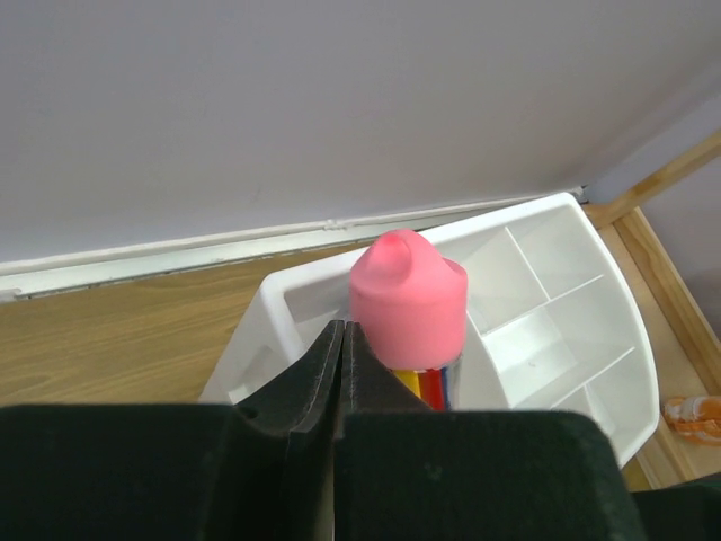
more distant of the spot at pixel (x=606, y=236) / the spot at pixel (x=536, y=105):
The spot at pixel (x=606, y=236).
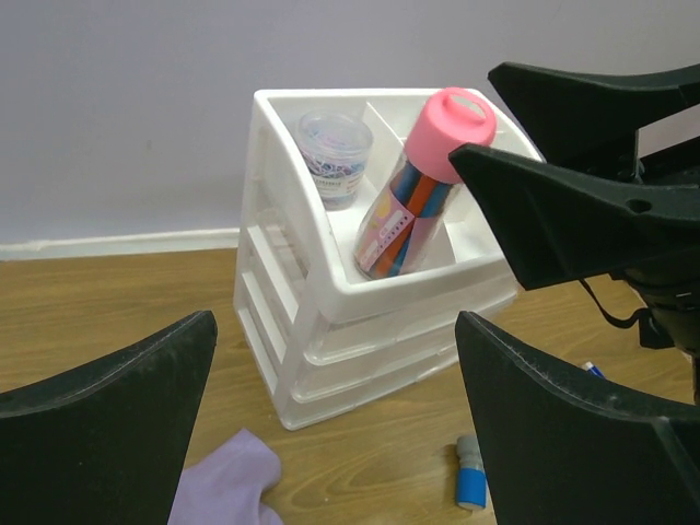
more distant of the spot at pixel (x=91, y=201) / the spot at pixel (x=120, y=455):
The spot at pixel (x=91, y=201).
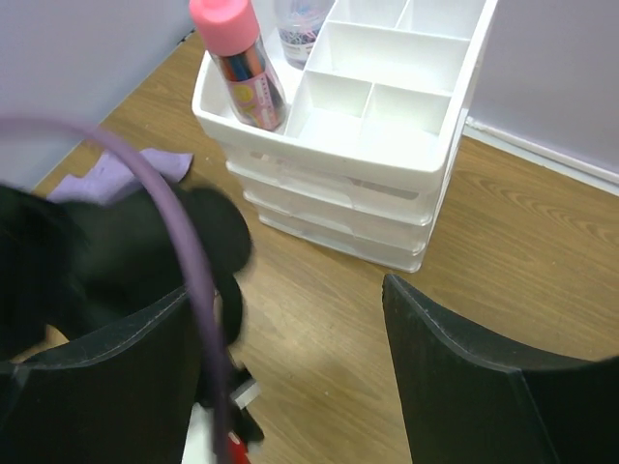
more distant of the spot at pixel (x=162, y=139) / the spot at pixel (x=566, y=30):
The spot at pixel (x=162, y=139).
